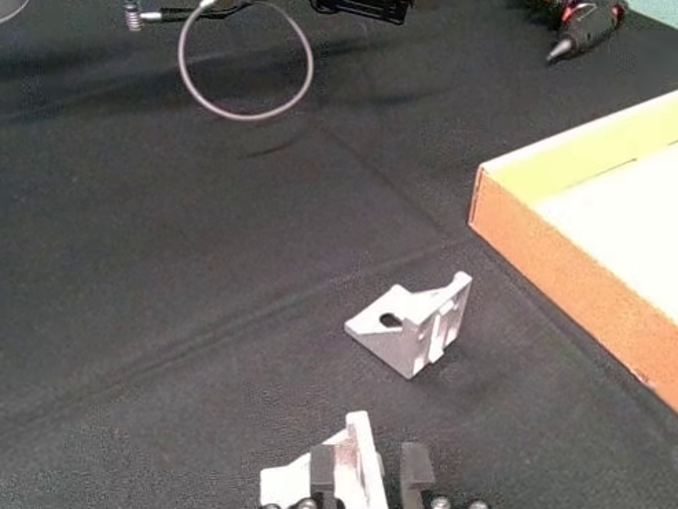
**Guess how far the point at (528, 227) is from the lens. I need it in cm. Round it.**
The point at (528, 227) sits about 26 centimetres away.

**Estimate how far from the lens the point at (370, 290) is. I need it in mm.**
Somewhere near 272 millimetres.

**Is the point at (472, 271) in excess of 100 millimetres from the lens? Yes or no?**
Yes

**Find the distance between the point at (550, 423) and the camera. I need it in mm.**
Maybe 219 millimetres.

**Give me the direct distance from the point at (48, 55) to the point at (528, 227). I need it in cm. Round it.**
About 42 centimetres, straight-line.

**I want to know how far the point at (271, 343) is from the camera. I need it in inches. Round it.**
About 10 inches from the camera.

